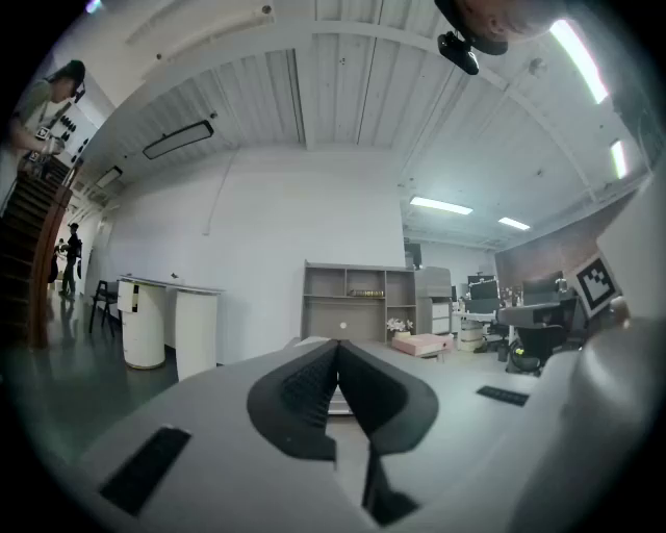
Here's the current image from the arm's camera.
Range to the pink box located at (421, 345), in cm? The camera sees the pink box located at (421, 345) at a depth of 75.0 centimeters.
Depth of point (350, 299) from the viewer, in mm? In camera coordinates, point (350, 299) has a depth of 1239 millimeters.
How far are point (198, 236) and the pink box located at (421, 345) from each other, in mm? From point (198, 236) to the pink box located at (421, 345) it is 2130 millimeters.
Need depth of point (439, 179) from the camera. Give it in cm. Looking through the camera, point (439, 179) is about 208.0 centimeters away.
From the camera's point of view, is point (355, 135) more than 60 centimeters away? yes
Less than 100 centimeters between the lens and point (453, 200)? no
